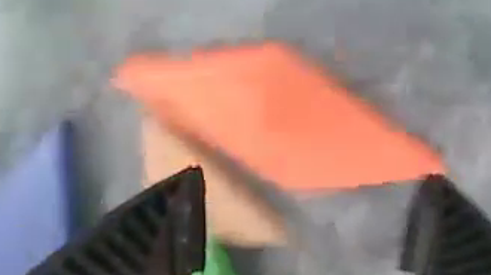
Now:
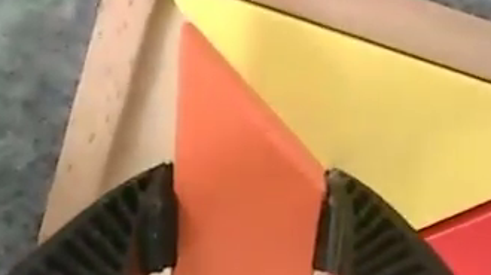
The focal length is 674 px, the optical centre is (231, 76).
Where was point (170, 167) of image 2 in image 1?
on the gripper
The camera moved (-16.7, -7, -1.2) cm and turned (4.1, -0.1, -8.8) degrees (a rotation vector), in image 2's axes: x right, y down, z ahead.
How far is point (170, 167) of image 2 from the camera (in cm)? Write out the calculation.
Match in image 1: it moves with the camera, so can't triangulate
Depth ~ 12.8 cm
